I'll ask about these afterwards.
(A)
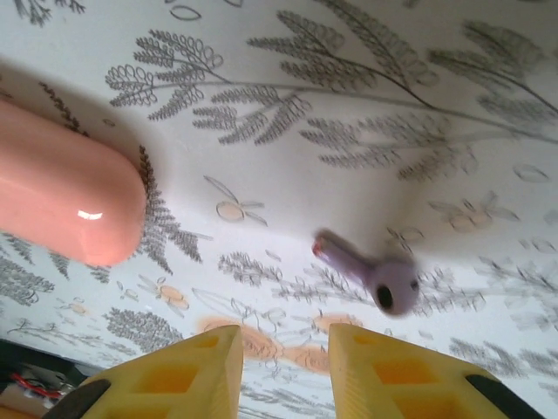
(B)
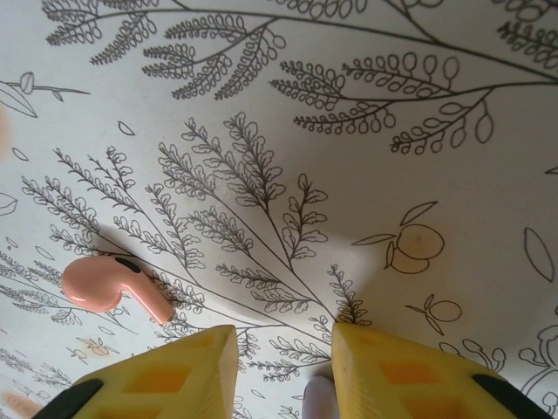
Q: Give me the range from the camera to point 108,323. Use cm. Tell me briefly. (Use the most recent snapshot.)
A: In camera coordinates, point 108,323 has a depth of 12.4 centimetres.
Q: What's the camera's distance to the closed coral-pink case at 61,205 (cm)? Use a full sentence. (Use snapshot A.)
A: The closed coral-pink case at 61,205 is at a depth of 8.6 centimetres.
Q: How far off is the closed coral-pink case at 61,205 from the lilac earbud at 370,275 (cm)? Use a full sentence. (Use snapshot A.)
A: The segment joining the lilac earbud at 370,275 and the closed coral-pink case at 61,205 has a length of 8.7 centimetres.
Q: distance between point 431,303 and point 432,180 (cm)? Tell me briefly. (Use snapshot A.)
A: The Euclidean distance from point 431,303 to point 432,180 measures 5.0 centimetres.
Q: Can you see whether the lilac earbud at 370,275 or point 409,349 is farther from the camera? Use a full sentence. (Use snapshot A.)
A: Comparing point 409,349 and the lilac earbud at 370,275, the more distant object is the lilac earbud at 370,275.
